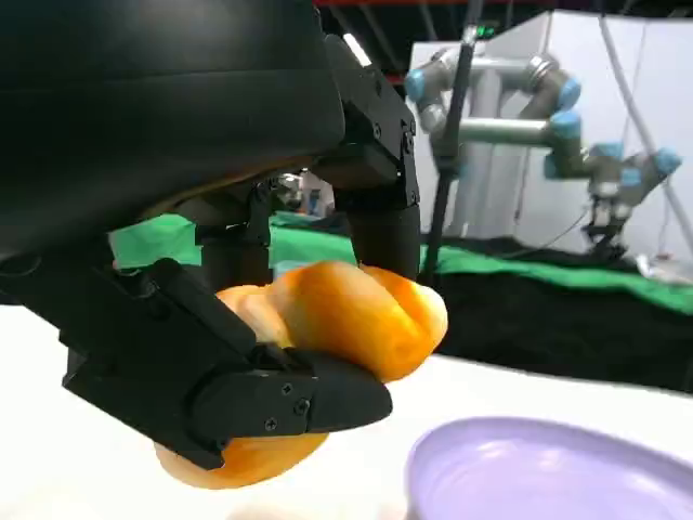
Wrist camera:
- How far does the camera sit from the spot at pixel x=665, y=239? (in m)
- ~1.640 m
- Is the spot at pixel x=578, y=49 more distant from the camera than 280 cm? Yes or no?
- no
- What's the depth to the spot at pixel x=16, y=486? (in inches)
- ~8.1 in
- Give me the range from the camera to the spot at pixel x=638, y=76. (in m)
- ~1.572 m
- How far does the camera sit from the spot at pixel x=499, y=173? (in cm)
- ~156.7 cm
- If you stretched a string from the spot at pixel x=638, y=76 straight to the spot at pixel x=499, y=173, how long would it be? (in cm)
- ~64.2 cm
